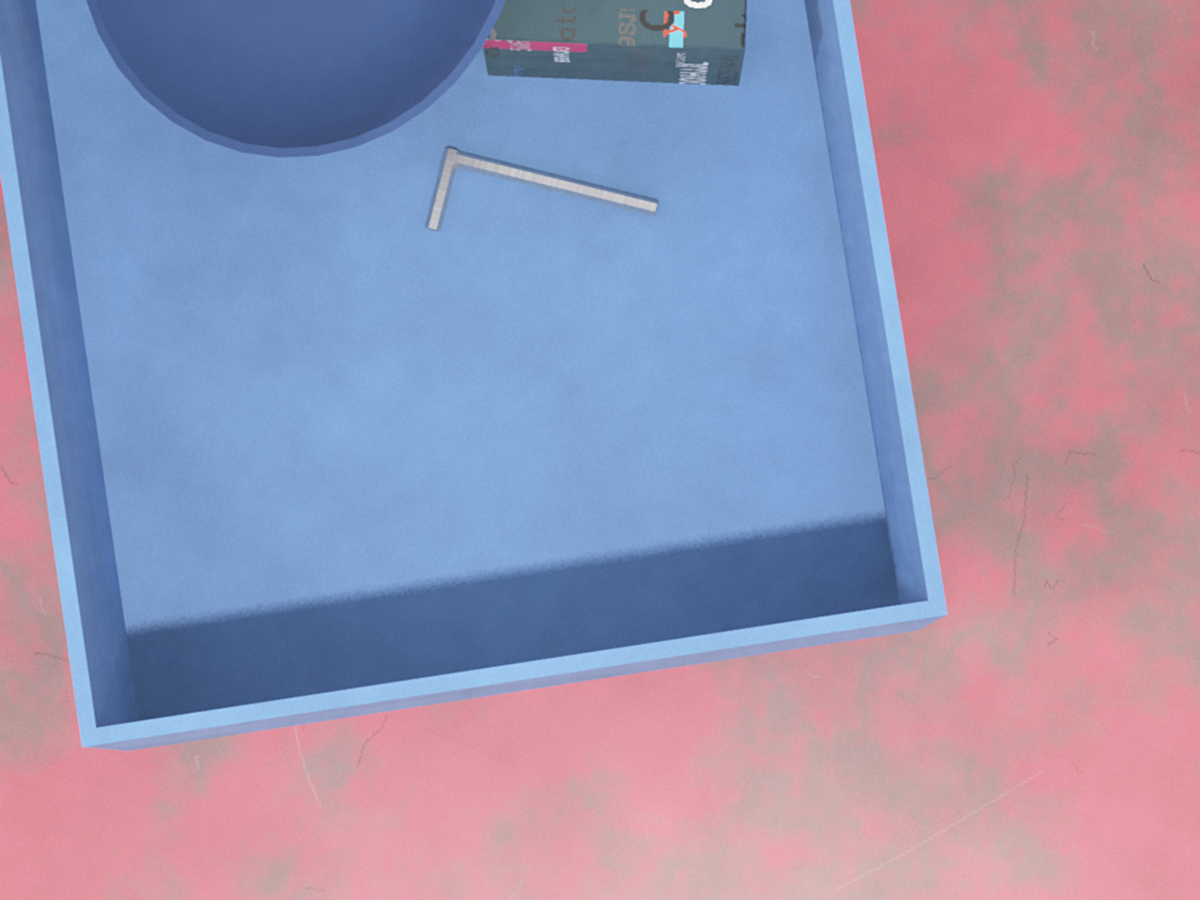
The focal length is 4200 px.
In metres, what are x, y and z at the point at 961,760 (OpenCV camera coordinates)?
(0.117, 0.101, 1.365)

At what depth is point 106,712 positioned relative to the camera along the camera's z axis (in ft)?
4.198

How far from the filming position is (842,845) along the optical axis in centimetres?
136.3

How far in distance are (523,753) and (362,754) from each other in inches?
2.06

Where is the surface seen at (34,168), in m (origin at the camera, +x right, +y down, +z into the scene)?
(-0.176, -0.088, 1.308)

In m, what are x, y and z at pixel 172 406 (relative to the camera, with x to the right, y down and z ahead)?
(-0.140, -0.014, 1.373)

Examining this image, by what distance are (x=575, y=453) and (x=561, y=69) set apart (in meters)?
0.125

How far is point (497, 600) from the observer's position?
1.367 meters

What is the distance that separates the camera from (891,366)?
1.256m

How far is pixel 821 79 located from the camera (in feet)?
4.462

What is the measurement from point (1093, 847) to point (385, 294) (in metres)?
0.292

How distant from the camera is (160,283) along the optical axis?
137.6 cm

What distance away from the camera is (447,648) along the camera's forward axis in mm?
1366

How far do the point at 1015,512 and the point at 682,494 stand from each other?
0.109 meters

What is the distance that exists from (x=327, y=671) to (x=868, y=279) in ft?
0.735

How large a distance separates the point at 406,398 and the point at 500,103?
10.2cm

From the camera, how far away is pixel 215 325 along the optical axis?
4.511 ft

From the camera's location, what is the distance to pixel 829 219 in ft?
4.518
